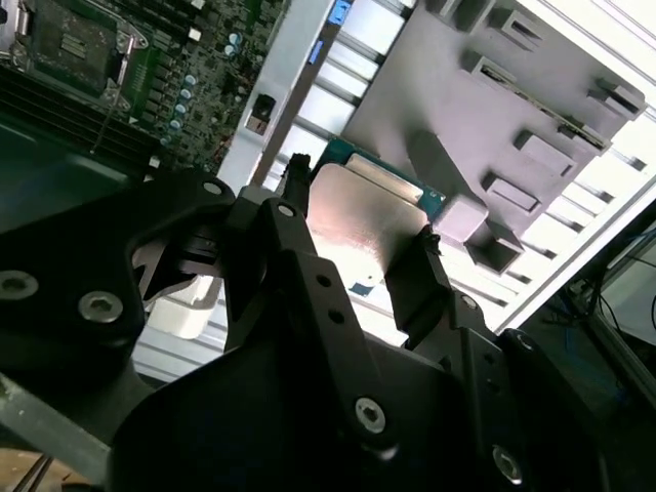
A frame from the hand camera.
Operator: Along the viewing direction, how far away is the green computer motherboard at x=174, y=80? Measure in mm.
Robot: 333
